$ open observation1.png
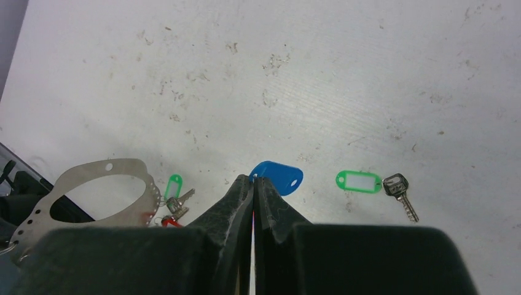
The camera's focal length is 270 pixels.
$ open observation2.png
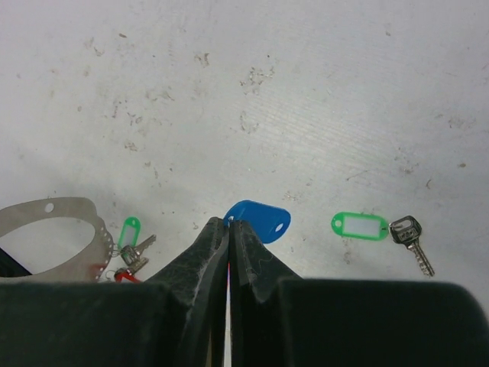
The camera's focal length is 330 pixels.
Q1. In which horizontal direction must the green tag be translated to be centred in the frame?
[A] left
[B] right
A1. A

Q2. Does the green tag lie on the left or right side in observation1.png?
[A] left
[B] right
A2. B

